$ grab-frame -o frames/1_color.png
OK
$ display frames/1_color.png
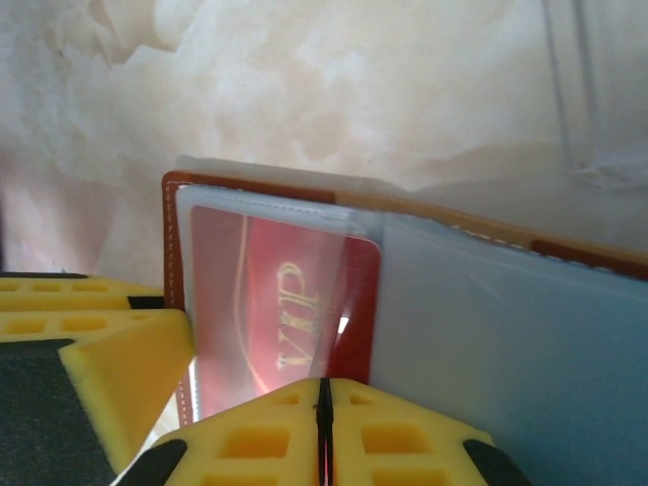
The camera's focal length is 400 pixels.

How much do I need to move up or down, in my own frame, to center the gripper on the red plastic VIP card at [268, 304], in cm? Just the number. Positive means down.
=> -1.6
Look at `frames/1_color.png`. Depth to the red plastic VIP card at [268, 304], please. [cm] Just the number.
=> 10.1
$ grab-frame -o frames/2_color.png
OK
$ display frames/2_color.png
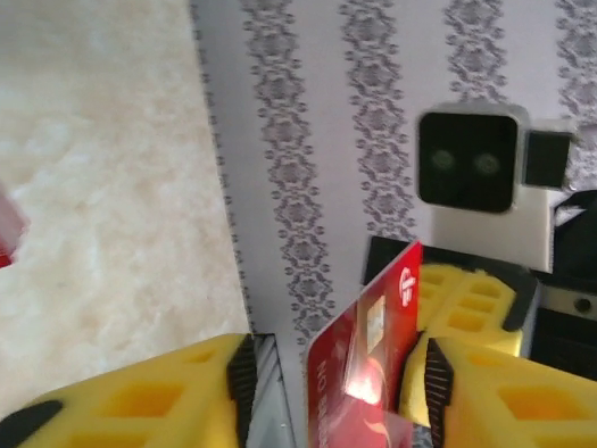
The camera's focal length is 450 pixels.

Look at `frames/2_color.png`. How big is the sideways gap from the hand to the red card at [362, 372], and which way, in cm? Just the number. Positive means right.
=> 0.4
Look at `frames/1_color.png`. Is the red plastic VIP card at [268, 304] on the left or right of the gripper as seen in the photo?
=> left
